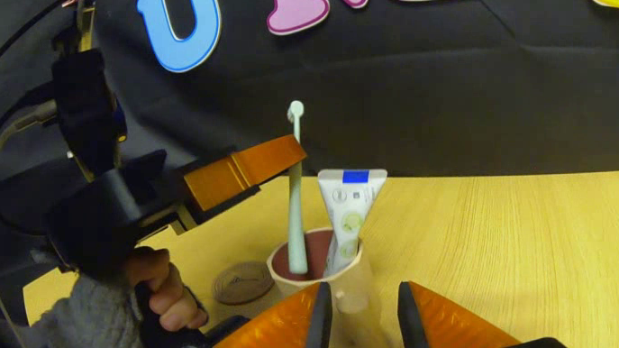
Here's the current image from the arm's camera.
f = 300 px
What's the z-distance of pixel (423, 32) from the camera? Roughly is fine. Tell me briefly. Somewhere near 338 millimeters.
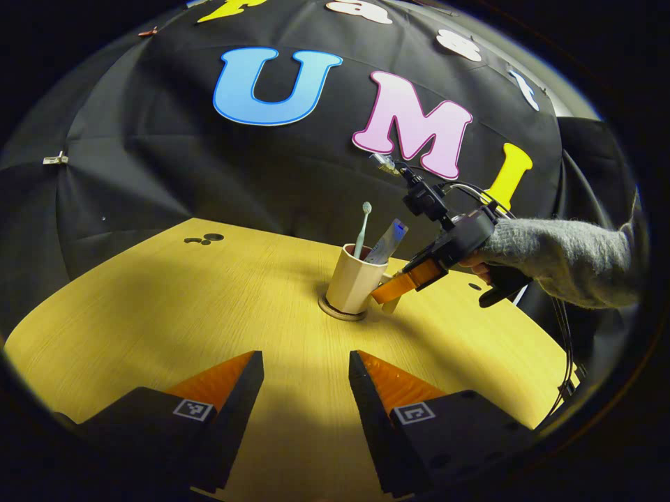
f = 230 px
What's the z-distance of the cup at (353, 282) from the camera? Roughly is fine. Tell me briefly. Somewhere near 334 millimeters.
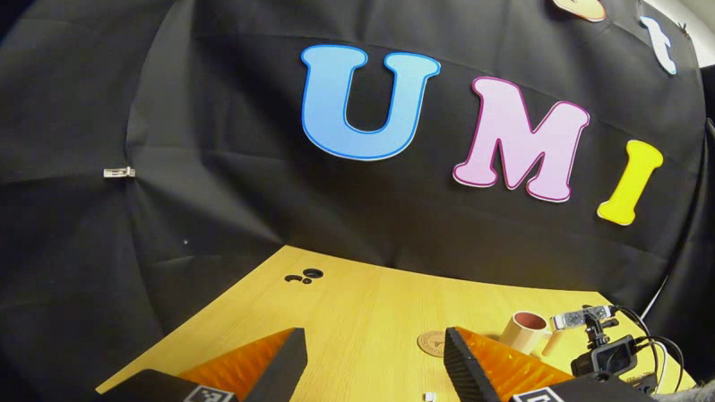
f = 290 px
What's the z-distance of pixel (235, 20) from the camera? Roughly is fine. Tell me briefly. Somewhere near 590 millimeters.
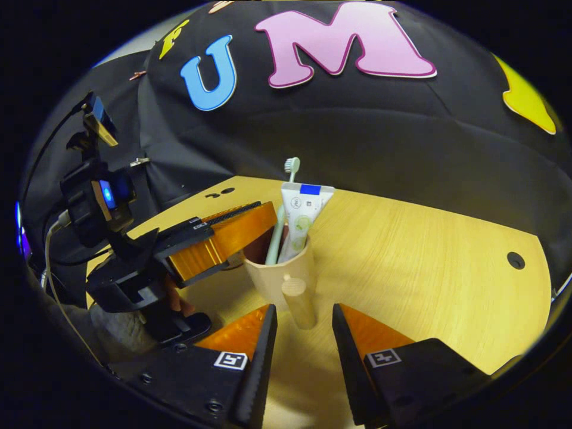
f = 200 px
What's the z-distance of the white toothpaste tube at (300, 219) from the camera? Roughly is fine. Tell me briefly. Somewhere near 169 millimeters.
